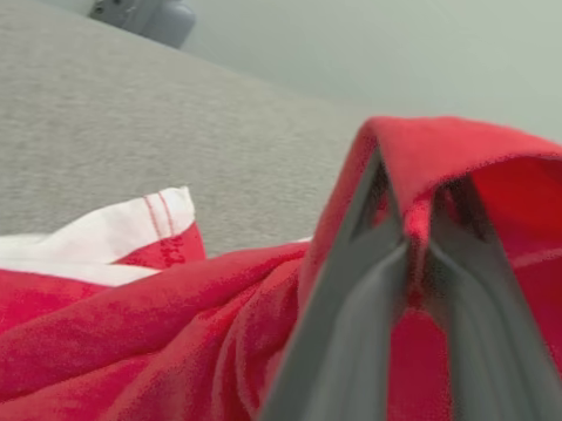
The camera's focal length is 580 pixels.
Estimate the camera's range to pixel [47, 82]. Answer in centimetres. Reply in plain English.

29.5 centimetres or so.

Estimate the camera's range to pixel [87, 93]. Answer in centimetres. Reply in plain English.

30.5 centimetres or so.

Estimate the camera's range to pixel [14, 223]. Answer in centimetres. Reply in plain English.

23.5 centimetres or so.

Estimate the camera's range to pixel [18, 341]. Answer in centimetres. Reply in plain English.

20.1 centimetres or so.

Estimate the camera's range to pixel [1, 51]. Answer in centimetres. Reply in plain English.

29.7 centimetres or so.

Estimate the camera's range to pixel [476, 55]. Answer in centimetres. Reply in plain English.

79.9 centimetres or so.

